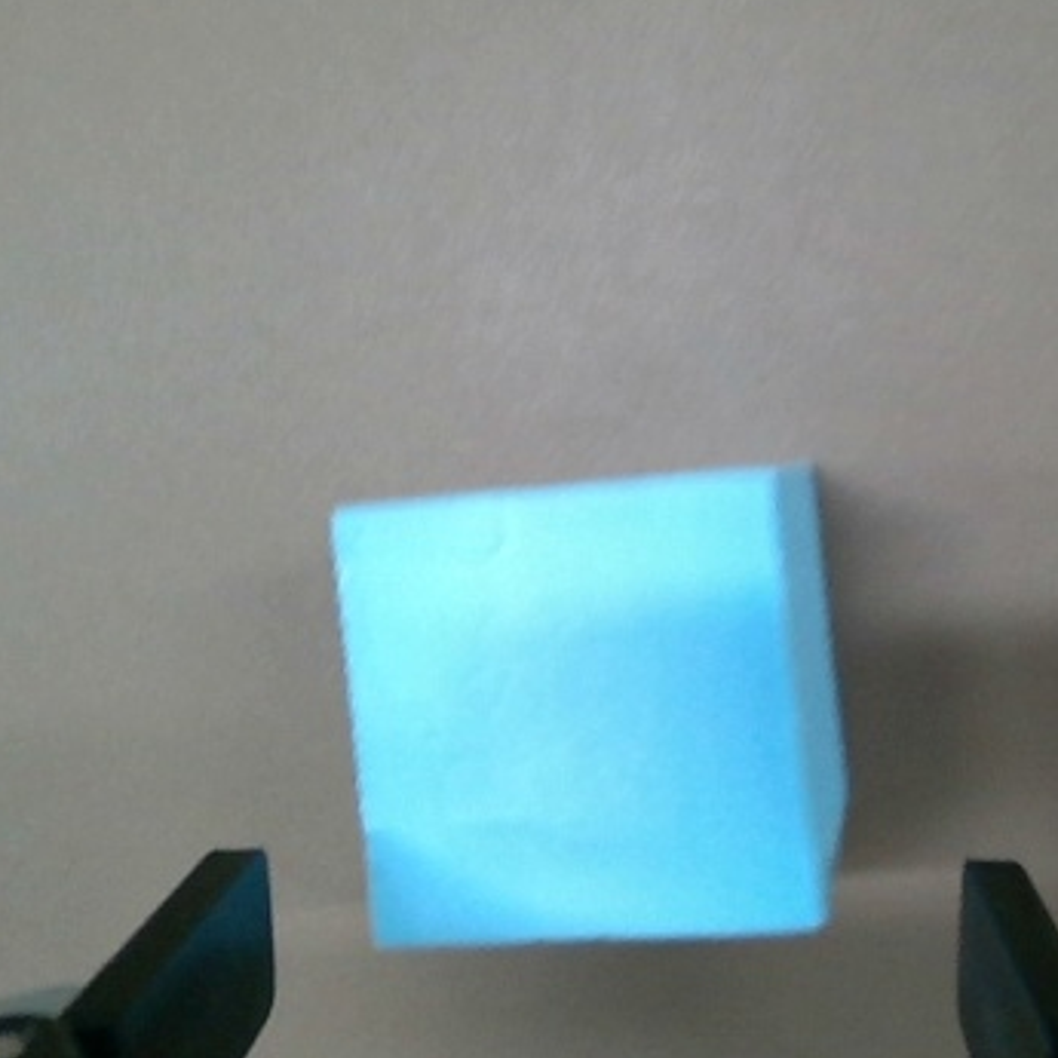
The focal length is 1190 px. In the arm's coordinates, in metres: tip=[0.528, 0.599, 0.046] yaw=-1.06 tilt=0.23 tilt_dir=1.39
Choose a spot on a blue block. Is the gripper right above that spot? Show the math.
Blue block: at (590, 713)
Going straight down, the gripper lands at: (625, 884)
Error right in the picture ≈ 0.000 m
Error up in the picture ≈ 0.026 m
Picture right, in the arm's axes = (cos(yaw), sin(yaw)) = (cos(-1.06), sin(-1.06)) = (0.489, -0.872)
Picture up, in the arm's axes = (-sin(yaw), cos(yaw)) = (0.872, 0.489)
Move = error right * picture right + error up * picture up = 0.000 * (0.489, -0.872) + 0.026 * (0.872, 0.489) = (0.023, 0.013) m
Target = tip + move = (0.528, 0.599) + (0.023, 0.013) = (0.551, 0.612) m
Distance to move = sqrt(0.023^2 + 0.013^2) = 0.026 m
Lined up (within 0.02 m)? 0.026 >= 0.02, so no
